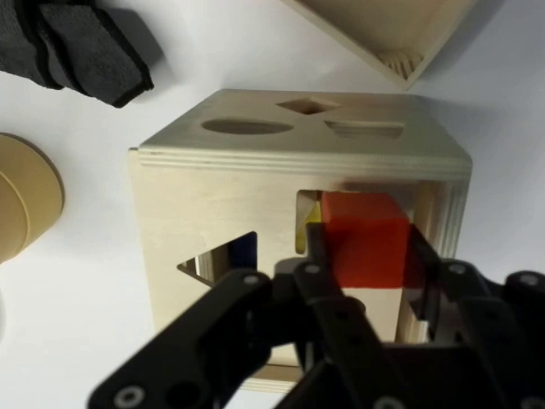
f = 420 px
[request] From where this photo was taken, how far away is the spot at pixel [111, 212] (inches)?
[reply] Depth: 14.4 inches.
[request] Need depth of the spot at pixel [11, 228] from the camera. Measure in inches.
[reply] I'd say 12.0 inches.
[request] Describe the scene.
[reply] A black gripper is in front of a light wooden box with shaped holes cut into it, with a red block at its fingers. Around the box on a white surface are a dark cloth-like item, a tan rounded object and part of another wooden container.
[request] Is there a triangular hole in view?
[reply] Yes, there is a triangular hole in the front face of the wooden box.
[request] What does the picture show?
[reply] A black gripper holds a red block up to a wooden shape-sorting box on a white surface.
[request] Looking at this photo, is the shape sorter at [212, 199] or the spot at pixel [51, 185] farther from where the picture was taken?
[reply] The spot at pixel [51, 185] is the more distant one.
